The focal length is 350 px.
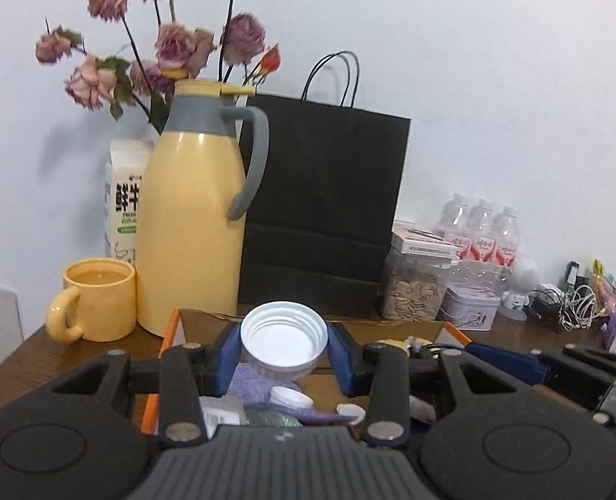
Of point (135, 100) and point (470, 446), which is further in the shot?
point (135, 100)

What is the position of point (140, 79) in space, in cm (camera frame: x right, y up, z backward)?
(-24.9, 25.9, -43.3)

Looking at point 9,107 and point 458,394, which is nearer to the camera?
point 458,394

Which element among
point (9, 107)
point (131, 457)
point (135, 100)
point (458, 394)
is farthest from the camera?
point (9, 107)

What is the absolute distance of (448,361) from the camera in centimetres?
9.2

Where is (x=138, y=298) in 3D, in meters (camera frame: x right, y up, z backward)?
(-0.212, -0.061, -0.396)

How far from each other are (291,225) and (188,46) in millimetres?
299

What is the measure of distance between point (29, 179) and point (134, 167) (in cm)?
39.6

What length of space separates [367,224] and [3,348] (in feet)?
3.303

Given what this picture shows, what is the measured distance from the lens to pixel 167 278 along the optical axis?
37.6cm

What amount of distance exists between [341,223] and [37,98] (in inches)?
27.16

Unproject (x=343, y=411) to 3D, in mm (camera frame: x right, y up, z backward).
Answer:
(36, -157, -311)

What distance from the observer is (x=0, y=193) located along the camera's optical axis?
0.566m

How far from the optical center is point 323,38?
0.543 m

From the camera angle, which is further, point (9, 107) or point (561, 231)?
point (561, 231)

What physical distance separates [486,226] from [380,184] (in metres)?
0.291

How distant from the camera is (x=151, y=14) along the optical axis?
1.642ft

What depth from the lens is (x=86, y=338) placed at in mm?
345

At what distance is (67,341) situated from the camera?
311 millimetres

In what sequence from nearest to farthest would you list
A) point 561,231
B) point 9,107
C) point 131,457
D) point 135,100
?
1. point 131,457
2. point 135,100
3. point 9,107
4. point 561,231

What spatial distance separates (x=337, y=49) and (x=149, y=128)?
1.234 ft

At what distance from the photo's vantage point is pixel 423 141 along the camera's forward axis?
608mm

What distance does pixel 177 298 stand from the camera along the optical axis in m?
0.383
